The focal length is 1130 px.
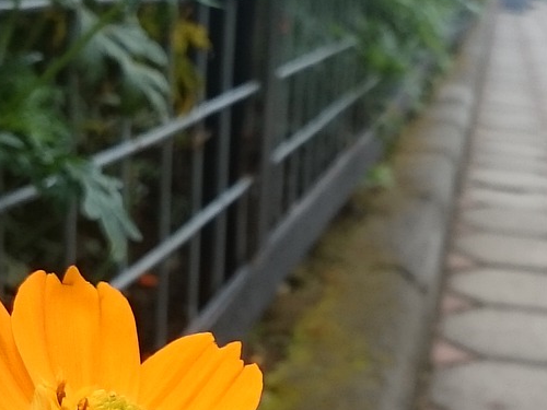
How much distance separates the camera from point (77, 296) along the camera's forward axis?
649mm

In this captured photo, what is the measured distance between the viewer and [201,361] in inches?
25.9

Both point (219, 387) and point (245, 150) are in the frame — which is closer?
point (219, 387)

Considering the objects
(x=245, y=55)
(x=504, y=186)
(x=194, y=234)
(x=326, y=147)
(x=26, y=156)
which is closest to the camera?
(x=26, y=156)

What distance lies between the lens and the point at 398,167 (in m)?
3.52

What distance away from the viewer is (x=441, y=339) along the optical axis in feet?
7.71

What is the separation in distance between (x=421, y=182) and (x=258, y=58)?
1.35 metres

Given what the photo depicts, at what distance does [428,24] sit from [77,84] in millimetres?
2433

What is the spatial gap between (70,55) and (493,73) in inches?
272

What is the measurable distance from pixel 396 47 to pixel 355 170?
2.06 feet

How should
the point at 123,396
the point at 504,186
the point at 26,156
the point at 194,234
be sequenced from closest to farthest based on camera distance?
1. the point at 123,396
2. the point at 26,156
3. the point at 194,234
4. the point at 504,186

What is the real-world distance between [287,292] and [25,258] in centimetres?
76

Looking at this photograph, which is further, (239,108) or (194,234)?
(239,108)

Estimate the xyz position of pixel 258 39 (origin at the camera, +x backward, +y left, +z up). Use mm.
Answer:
(-2071, 24, 296)

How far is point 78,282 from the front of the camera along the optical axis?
25.6 inches

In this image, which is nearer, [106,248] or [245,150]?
[106,248]

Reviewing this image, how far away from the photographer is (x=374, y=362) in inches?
75.2

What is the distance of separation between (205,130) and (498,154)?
298 centimetres

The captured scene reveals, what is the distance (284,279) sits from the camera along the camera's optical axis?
2.34 m

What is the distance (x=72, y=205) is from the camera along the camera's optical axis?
47.0 inches

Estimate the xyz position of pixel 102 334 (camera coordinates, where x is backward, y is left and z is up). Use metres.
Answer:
(-0.65, 0.10, -0.07)

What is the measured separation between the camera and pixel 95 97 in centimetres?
157

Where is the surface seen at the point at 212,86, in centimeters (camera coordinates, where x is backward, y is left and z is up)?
(-197, 10, 20)
